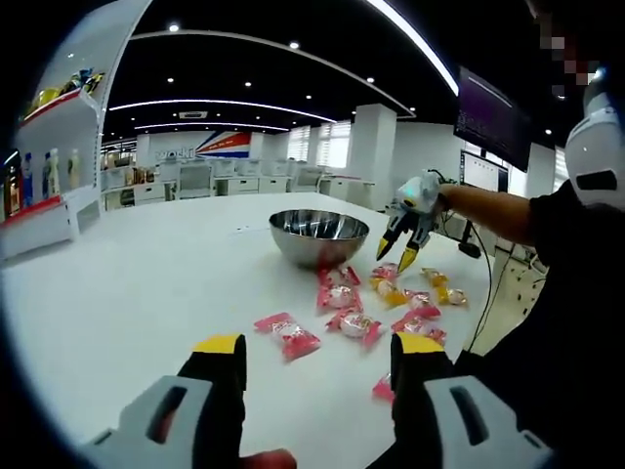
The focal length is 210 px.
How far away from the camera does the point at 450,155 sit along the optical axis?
3781 mm

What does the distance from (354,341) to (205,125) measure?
7805 mm

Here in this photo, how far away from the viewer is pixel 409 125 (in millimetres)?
4398

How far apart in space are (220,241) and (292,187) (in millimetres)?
2436

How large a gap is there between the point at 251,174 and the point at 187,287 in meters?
2.382

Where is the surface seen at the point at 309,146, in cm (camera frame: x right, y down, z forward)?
(-31.0, -281.5, 587.7)

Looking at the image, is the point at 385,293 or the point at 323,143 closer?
the point at 385,293

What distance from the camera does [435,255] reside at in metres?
0.544

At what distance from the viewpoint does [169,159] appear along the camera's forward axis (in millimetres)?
1666

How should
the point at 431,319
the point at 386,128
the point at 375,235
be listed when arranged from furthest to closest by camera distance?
the point at 386,128, the point at 375,235, the point at 431,319

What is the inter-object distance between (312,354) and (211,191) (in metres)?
2.367

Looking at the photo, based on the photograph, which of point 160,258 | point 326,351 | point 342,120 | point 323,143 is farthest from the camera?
point 323,143

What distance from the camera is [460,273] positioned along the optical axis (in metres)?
0.444

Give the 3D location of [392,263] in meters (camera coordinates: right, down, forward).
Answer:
(0.159, 0.055, 0.429)

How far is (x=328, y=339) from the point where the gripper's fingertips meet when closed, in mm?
139

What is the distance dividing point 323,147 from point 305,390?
6271mm

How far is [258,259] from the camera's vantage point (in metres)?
0.421

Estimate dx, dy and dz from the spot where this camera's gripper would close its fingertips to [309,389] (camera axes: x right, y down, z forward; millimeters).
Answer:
(-8, 102, 43)

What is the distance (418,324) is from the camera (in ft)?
0.794

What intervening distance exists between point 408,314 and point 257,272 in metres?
0.275

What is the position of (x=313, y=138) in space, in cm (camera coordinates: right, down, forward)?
(-16.2, -308.3, 585.4)

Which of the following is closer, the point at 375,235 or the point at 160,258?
the point at 160,258

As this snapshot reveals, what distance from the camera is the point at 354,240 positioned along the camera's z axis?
1.124ft

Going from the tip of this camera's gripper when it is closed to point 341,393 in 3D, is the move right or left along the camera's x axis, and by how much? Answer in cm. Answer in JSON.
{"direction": "right", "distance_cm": 2.5}

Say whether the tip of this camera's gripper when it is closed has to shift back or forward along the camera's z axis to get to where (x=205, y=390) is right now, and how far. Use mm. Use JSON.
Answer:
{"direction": "back", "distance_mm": 76}

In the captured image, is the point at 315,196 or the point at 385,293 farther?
the point at 315,196

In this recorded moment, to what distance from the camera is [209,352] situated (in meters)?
0.076
